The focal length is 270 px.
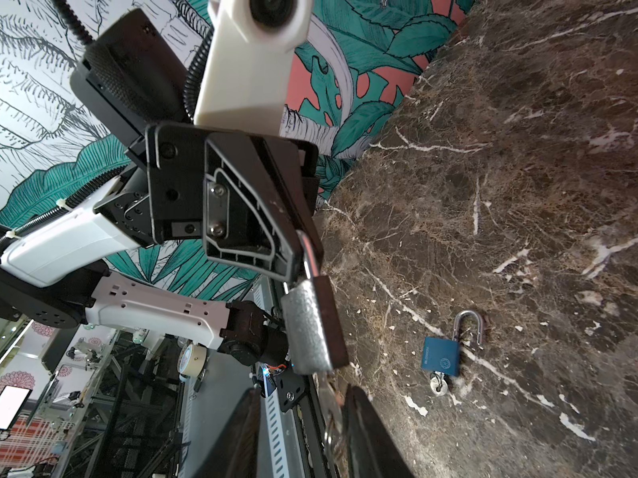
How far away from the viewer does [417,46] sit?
0.643 m

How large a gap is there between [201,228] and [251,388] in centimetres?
50.5

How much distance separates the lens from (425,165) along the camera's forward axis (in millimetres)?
480

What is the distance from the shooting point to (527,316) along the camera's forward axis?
0.280m

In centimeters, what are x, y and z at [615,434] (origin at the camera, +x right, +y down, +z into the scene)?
(21.6, 13.4, 20.8)

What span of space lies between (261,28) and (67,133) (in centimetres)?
64.1

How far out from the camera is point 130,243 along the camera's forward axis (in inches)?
10.06

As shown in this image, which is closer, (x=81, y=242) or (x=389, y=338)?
(x=81, y=242)

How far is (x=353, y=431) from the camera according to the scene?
69 mm

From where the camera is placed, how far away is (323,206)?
2.241 ft

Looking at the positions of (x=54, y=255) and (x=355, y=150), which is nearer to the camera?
(x=54, y=255)

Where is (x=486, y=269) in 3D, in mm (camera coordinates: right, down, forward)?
(194, 35, 328)

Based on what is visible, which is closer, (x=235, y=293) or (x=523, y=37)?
(x=523, y=37)

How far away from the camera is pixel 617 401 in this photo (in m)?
0.215

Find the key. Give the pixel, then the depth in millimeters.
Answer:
(331, 403), 400 millimeters

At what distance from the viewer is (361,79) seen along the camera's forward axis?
0.639 meters

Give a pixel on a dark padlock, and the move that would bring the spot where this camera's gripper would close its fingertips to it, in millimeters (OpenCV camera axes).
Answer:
(312, 327), offset (5, -26, -4)

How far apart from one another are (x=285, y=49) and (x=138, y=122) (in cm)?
12.5

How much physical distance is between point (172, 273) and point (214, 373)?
289mm
